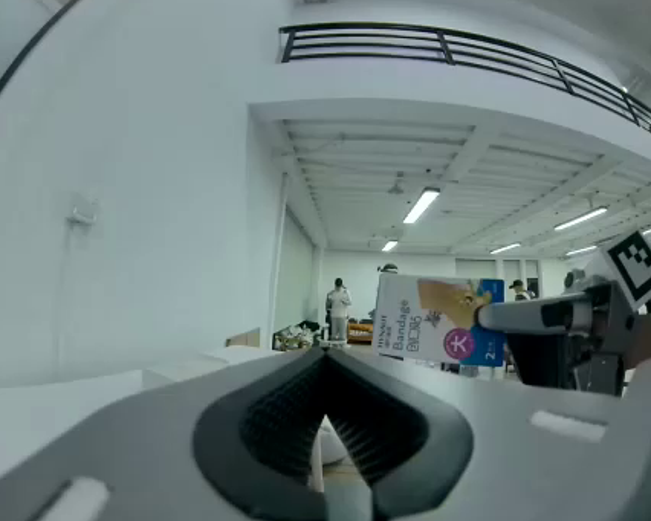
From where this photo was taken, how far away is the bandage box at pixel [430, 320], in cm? 20.5 cm
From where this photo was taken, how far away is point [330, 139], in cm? 225.1 cm
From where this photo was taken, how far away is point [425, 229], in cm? 490.7 cm
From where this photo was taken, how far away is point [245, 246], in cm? 173.7 cm
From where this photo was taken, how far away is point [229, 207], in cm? 144.4 cm
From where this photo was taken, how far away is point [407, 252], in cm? 641.5 cm
